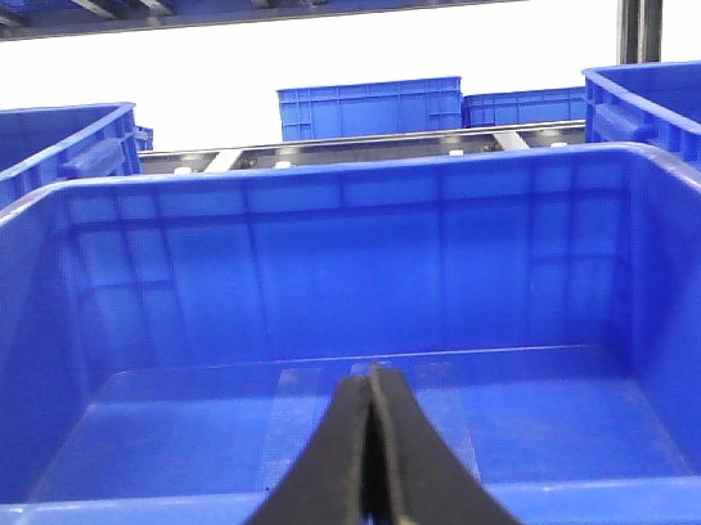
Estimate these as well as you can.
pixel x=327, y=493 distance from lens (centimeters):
7.6
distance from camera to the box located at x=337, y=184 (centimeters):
44.7
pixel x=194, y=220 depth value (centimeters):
46.2
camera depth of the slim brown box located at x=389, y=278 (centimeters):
Slim brown box not found
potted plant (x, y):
No potted plant in view
